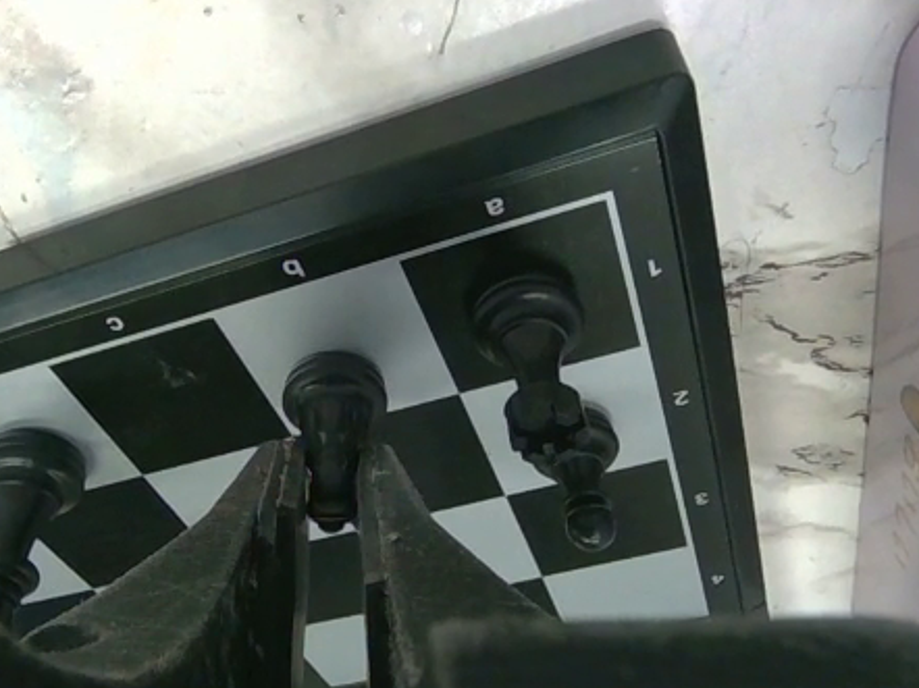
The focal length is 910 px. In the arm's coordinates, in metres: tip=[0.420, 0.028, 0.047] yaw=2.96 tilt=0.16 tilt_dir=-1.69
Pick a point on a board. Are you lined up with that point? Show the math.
Board: at (129, 348)
Spot straight below the gripper: (338, 340)
Error right in the picture: about -0.034 m
Error up in the picture: about 0.013 m
Picture right, in the arm's axes = (cos(yaw), sin(yaw)) = (cos(2.96), sin(2.96)) = (-0.984, 0.181)
Picture up, in the arm's axes = (-sin(yaw), cos(yaw)) = (-0.181, -0.984)
Move = error right * picture right + error up * picture up = -0.034 * (-0.984, 0.181) + 0.013 * (-0.181, -0.984) = (0.031, -0.019) m
New position = tip + move = (0.420, 0.028) + (0.031, -0.019) = (0.451, 0.009) m
Distance to move = sqrt(0.031^2 + (-0.019)^2) = 0.036 m
Lined up (within 0.02 m)? 0.036 >= 0.02, so no
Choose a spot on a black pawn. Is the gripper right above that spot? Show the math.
Black pawn: at (32, 462)
Spot straight below the gripper: (338, 340)
Error right in the picture: about -0.054 m
Error up in the picture: about -0.010 m
Picture right, in the arm's axes = (cos(yaw), sin(yaw)) = (cos(2.96), sin(2.96)) = (-0.984, 0.181)
Picture up, in the arm's axes = (-sin(yaw), cos(yaw)) = (-0.181, -0.984)
Move = error right * picture right + error up * picture up = -0.054 * (-0.984, 0.181) + (-0.010) * (-0.181, -0.984) = (0.055, 0.000) m
New position = tip + move = (0.420, 0.028) + (0.055, 0.000) = (0.475, 0.028) m
Distance to move = sqrt(0.055^2 + 0.000^2) = 0.055 m
Lined up (within 0.02 m)? 0.055 >= 0.02, so no
